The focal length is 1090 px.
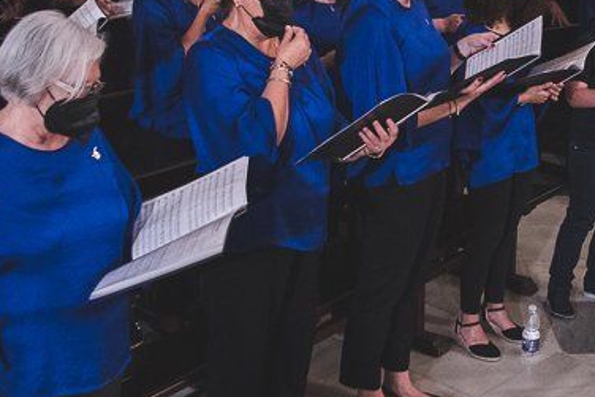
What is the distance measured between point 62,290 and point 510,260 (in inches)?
110

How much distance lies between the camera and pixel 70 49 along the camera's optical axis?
8.37ft

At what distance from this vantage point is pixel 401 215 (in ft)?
12.8

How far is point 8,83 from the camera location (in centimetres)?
258

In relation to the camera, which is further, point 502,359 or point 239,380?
point 502,359

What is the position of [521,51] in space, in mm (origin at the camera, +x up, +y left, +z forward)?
(530, -806, 3856)

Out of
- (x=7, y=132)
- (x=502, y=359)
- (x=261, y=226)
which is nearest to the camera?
(x=7, y=132)

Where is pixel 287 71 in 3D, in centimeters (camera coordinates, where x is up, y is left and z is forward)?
(38, 3, 324)

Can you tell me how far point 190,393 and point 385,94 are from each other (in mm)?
1334

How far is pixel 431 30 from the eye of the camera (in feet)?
13.1

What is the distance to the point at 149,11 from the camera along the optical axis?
16.0 feet

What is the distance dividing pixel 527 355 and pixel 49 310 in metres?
2.70

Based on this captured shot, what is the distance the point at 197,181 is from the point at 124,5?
2811 millimetres

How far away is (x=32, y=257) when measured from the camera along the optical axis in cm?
265

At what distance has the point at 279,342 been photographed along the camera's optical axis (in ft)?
11.9

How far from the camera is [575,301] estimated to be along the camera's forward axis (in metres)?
5.44

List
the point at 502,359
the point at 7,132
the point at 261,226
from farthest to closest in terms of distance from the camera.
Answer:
the point at 502,359 > the point at 261,226 > the point at 7,132

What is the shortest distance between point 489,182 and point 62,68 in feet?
8.05

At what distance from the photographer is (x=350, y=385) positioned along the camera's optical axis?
4.19 metres

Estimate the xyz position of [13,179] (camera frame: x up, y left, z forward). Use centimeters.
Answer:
(5, 64, 259)

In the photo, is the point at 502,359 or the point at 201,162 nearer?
the point at 201,162

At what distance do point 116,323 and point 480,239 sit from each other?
221 centimetres

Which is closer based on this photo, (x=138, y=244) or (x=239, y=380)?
(x=138, y=244)
